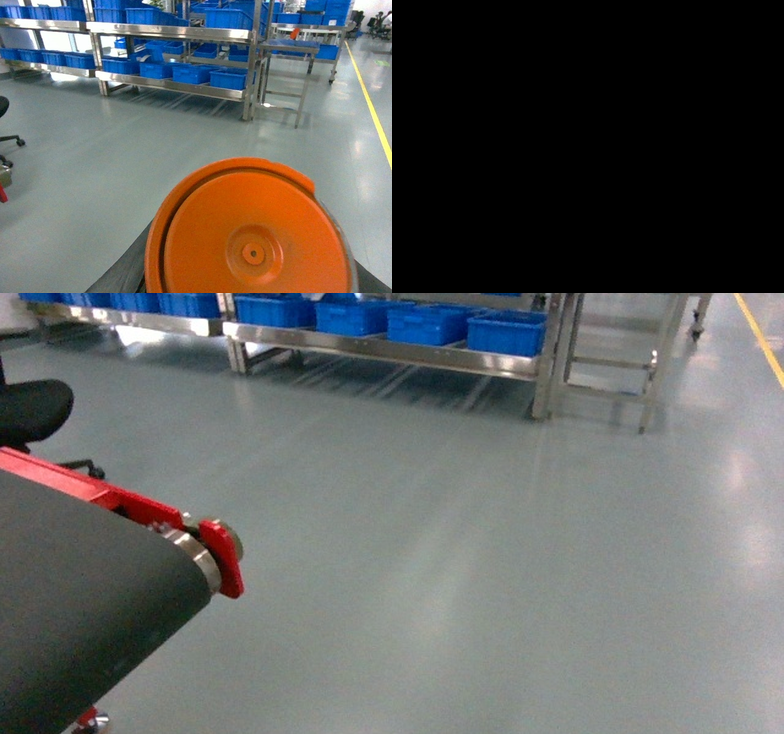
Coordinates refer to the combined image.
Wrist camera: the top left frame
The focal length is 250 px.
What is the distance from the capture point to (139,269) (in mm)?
72

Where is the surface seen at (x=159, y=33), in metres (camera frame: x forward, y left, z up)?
(2.447, 0.409, 1.192)

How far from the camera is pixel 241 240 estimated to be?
73mm

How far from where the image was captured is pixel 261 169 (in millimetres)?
70

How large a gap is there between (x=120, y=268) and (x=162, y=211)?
0.022 metres

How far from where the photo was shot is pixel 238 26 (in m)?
2.158

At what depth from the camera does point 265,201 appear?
7.1cm

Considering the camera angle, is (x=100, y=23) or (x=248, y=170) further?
(x=100, y=23)

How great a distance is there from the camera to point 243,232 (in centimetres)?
7.3

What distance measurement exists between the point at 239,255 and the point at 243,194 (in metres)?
0.018

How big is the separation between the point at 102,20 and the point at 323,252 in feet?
10.480

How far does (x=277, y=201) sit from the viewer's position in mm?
71

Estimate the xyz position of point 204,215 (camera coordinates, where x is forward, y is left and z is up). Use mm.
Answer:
(72, -1, -19)

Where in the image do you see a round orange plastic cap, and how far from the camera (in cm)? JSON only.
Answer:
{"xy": [251, 234], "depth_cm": 7.3}

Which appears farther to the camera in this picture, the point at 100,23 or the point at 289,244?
the point at 100,23

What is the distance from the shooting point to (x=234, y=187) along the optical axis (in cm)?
7.1
